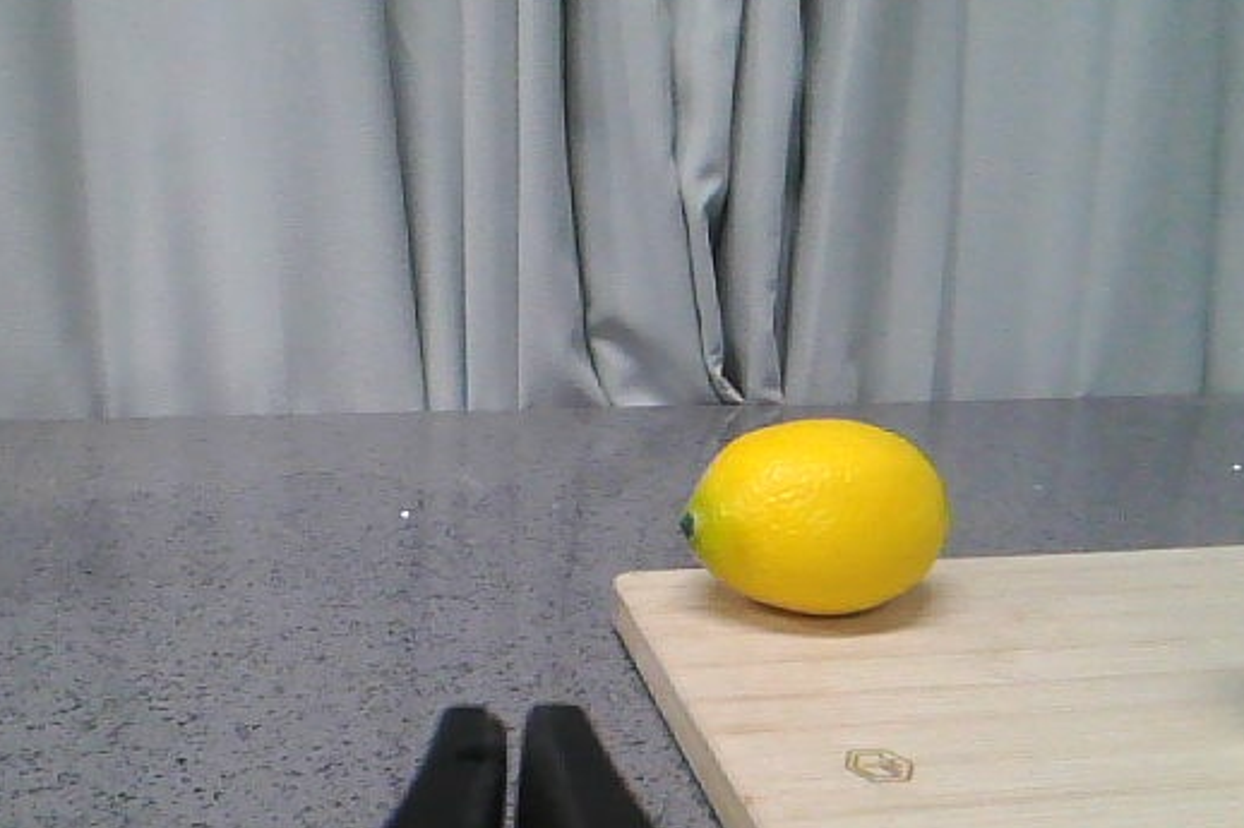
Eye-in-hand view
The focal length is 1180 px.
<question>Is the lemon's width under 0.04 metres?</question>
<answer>no</answer>
